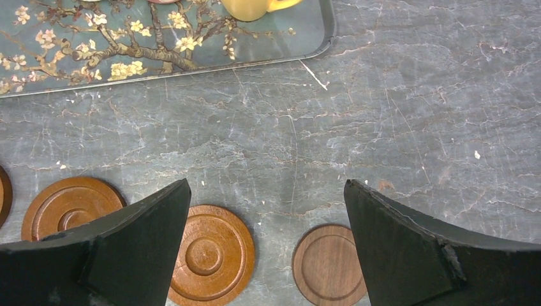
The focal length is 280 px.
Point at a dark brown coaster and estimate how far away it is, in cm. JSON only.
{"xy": [80, 199], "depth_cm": 30.0}
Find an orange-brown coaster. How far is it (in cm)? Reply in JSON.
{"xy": [213, 271], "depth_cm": 29.6}
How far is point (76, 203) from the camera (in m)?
0.30
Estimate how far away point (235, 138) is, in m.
0.33
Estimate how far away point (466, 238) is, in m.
0.07
